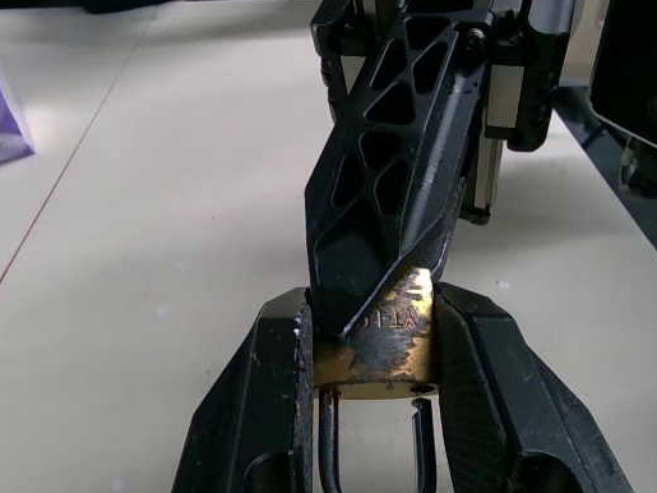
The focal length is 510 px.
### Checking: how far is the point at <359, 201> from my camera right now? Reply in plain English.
Around 9.7 cm.

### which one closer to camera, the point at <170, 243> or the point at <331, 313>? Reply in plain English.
The point at <331, 313> is closer.

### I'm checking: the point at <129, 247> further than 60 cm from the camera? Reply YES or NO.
NO

